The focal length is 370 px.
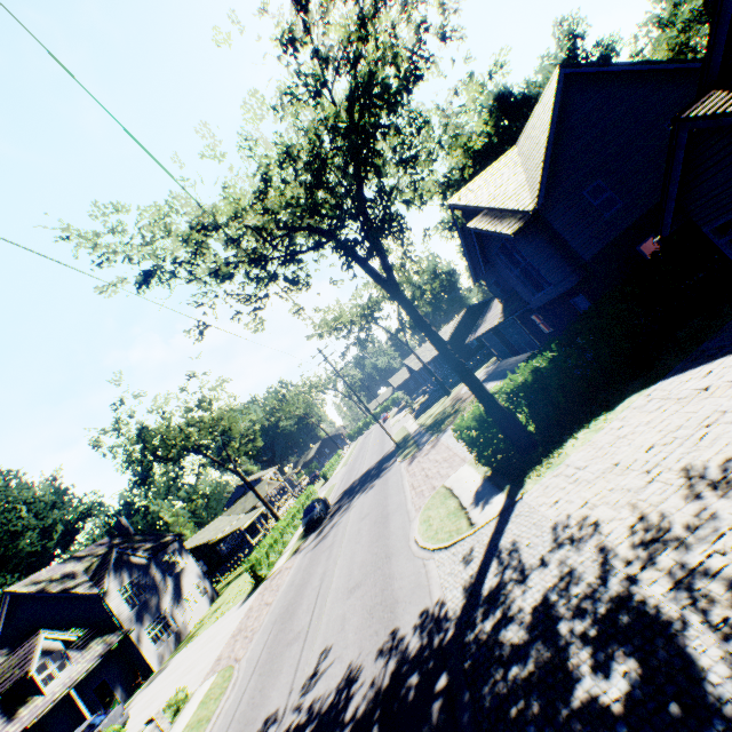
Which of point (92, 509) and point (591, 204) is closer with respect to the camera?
point (591, 204)

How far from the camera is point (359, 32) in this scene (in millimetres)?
9633

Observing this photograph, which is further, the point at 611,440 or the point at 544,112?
the point at 544,112

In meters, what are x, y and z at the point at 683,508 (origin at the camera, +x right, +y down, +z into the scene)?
(5.41, 2.43, 6.24)

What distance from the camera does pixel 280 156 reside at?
44.0ft

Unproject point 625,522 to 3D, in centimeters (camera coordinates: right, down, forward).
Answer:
(489, 294, 690)

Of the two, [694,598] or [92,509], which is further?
[92,509]

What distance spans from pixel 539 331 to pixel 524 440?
15038 millimetres

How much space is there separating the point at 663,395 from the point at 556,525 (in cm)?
481

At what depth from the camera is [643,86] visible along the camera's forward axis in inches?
684

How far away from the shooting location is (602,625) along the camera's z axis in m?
5.45

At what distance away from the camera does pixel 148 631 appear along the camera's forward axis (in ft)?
90.6

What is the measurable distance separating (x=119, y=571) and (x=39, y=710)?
32.5ft

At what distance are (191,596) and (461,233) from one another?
37.8 m

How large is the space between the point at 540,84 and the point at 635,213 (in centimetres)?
4312

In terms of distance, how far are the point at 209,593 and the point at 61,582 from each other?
483 inches

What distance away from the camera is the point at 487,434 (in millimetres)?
13195

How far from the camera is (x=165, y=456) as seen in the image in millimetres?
39938

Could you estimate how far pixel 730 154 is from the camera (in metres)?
8.69

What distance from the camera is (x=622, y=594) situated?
5.67 meters

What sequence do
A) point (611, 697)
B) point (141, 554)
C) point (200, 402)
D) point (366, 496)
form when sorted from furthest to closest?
1. point (200, 402)
2. point (141, 554)
3. point (366, 496)
4. point (611, 697)

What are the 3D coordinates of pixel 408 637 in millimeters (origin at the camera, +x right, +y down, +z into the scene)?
(1002, 6343, 8547)

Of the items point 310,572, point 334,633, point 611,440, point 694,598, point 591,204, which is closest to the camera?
point 694,598
